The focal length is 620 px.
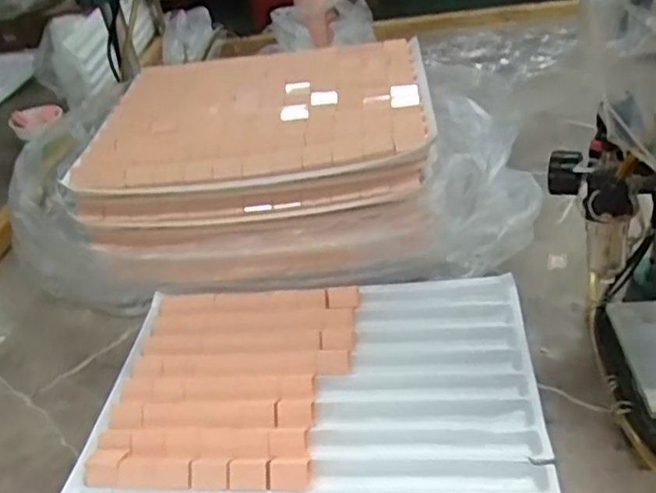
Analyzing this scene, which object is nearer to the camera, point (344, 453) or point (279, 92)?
point (344, 453)

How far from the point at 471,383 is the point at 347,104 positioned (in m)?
0.307

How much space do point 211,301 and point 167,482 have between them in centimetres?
20.3

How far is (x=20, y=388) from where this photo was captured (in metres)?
0.640

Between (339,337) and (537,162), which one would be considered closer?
(339,337)

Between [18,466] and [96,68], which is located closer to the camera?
[18,466]

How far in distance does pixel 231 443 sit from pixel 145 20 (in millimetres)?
1058

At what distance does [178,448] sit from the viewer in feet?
1.730

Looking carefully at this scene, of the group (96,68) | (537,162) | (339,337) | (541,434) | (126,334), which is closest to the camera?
(541,434)

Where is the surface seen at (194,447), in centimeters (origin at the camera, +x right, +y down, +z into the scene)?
(-11.3, 17.0, 52.7)

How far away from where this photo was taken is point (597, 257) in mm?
544

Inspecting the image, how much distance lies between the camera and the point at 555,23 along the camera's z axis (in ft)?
3.510

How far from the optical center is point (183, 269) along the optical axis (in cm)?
68.7

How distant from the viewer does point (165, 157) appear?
65.6 cm

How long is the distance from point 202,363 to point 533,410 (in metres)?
0.304

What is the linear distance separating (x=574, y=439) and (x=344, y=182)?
307mm

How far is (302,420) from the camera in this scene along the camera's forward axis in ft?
1.748

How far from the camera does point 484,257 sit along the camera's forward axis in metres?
0.673

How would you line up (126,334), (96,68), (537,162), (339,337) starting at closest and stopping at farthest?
(339,337), (126,334), (537,162), (96,68)

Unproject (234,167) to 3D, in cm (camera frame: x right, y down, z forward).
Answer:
(-9.3, -7.8, 61.6)

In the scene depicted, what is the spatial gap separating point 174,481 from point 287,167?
0.976 ft

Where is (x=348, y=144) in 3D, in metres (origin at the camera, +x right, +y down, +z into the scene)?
(0.019, -0.096, 0.589)

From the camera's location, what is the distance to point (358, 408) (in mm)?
547
